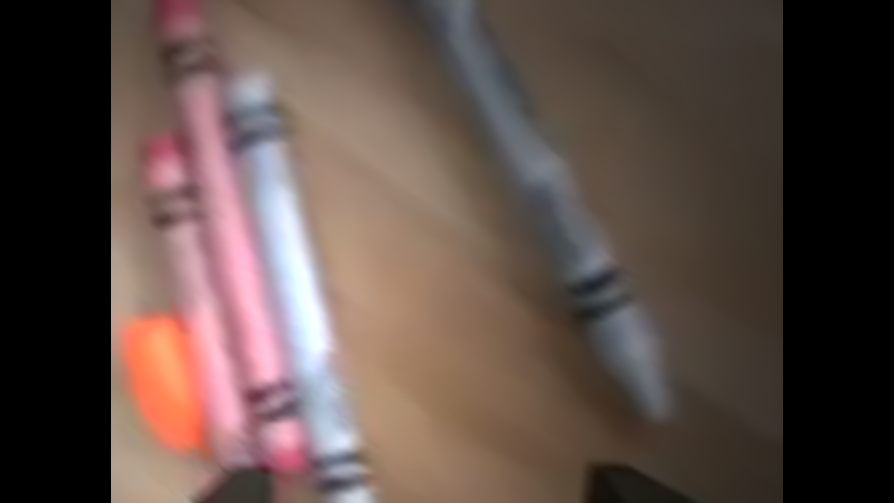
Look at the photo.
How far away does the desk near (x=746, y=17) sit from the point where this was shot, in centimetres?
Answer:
17.6 cm
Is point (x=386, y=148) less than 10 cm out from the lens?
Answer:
no
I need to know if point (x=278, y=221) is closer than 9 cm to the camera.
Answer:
no
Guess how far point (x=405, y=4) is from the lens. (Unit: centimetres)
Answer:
18.2 cm
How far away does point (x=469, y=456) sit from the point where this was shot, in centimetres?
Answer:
18.0 cm
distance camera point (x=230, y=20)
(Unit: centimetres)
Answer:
18.4 cm
